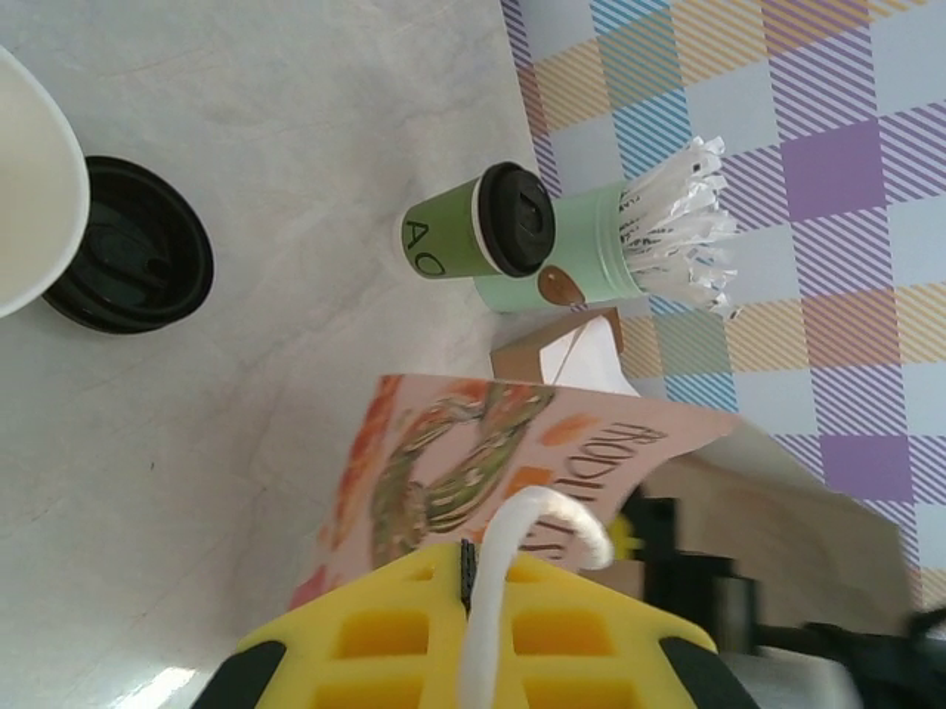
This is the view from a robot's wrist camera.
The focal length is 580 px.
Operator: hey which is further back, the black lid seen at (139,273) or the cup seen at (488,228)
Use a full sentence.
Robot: As for the black lid seen at (139,273) and the cup seen at (488,228), the farther away is the cup.
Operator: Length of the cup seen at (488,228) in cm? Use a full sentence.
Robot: In real life, the cup seen at (488,228) is about 12.6 cm long.
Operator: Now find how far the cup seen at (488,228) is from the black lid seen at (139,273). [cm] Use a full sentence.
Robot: The direct distance between the black lid seen at (139,273) and the cup seen at (488,228) works out to 22.9 cm.
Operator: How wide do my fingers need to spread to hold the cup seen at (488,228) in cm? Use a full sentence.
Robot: For the cup seen at (488,228), the width is 7.5 cm.
